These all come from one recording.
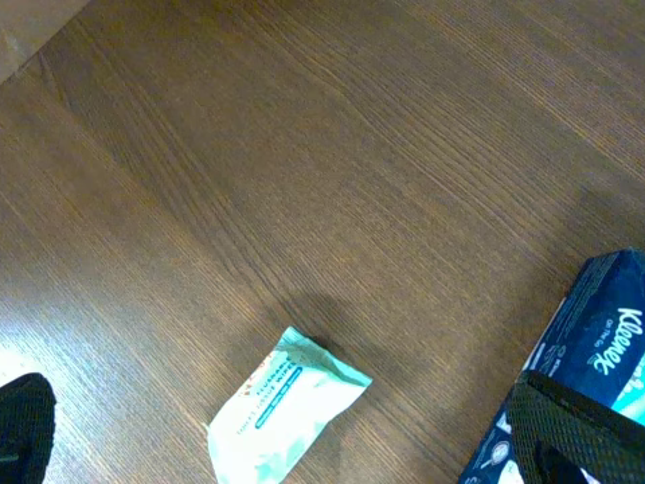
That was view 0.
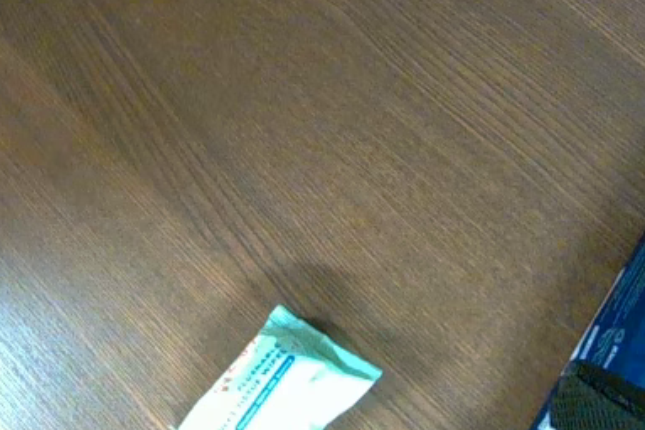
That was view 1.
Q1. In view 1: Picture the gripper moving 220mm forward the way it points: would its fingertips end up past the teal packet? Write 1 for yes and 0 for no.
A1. 1

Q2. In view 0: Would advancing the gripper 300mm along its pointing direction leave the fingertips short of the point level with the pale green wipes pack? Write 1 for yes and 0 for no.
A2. 0

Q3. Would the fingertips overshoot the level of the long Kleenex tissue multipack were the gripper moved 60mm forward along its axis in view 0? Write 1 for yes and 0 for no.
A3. 0

